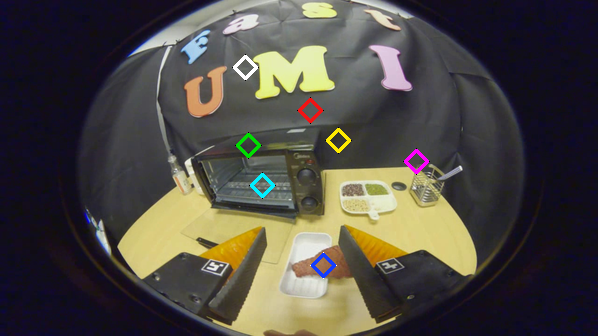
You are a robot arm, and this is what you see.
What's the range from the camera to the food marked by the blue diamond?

The food marked by the blue diamond sits about 7.6 inches away.

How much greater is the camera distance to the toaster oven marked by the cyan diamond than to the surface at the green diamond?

Something like 3.7 inches.

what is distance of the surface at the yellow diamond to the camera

24.5 inches.

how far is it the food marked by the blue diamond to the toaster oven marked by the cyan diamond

Around 12.3 inches.

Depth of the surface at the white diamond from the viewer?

It's 19.9 inches away.

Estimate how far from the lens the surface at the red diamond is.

I'd estimate 22.9 inches.

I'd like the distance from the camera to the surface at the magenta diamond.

Approximately 23.9 inches.

